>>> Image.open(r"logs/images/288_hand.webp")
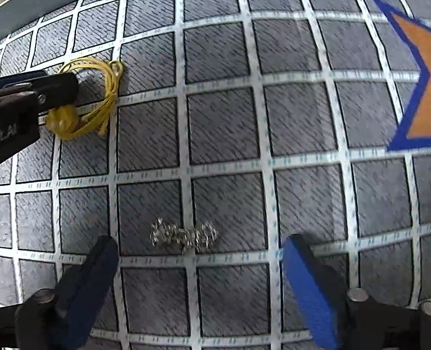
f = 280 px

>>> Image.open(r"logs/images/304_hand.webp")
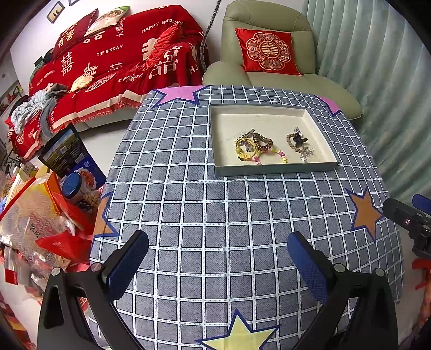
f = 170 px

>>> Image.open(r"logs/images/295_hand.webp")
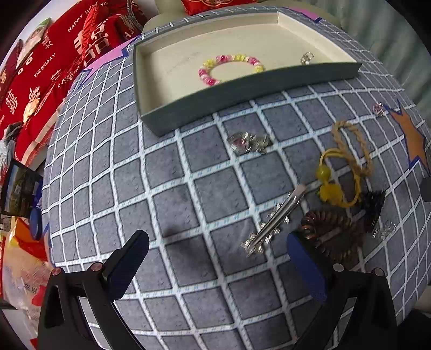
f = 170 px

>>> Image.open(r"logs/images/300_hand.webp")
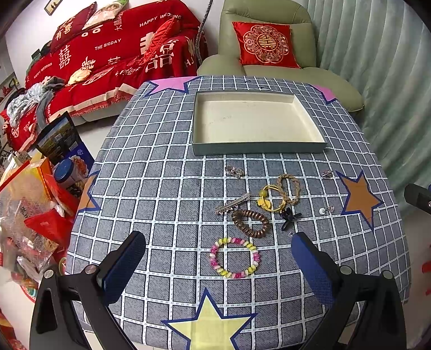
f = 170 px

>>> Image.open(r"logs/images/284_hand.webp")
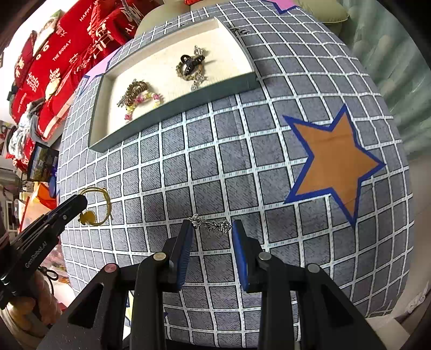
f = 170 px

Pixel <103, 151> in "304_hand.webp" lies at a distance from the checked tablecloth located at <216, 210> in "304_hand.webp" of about 124.6 cm.
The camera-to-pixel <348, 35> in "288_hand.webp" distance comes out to 13.3 cm.
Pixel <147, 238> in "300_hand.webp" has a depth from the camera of 25.2 cm.
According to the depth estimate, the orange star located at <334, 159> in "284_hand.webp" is 15.6 cm from the camera.
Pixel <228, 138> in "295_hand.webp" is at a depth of 13.8 cm.
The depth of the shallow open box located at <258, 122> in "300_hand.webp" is 41.0 cm.
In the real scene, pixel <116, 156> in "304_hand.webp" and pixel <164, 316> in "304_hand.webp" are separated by 36.1 cm, point to point.
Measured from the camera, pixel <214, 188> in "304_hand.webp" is 31.0 cm away.
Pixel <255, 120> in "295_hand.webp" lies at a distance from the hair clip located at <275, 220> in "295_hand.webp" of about 8.9 cm.
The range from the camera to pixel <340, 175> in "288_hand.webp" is 12.4 cm.
